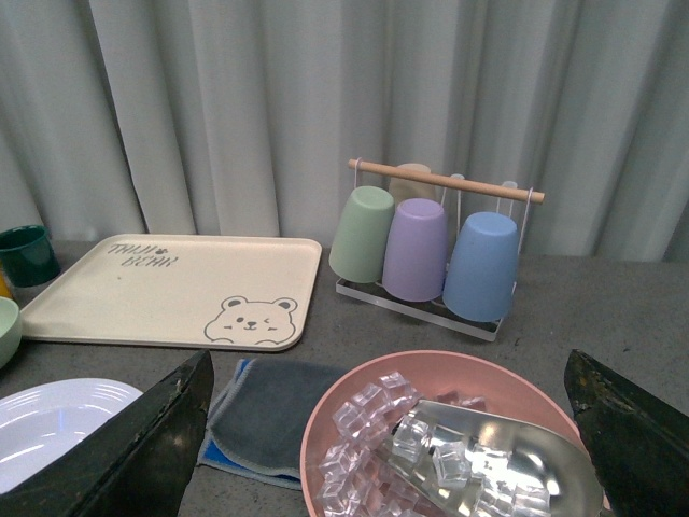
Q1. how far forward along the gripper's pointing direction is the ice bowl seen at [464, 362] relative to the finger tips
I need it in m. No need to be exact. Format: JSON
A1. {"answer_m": 0.20}

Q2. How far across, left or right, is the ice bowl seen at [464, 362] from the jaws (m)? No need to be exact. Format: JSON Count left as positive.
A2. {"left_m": -0.09}

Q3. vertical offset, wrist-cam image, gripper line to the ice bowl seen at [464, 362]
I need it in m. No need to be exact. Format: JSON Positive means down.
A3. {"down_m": 0.19}

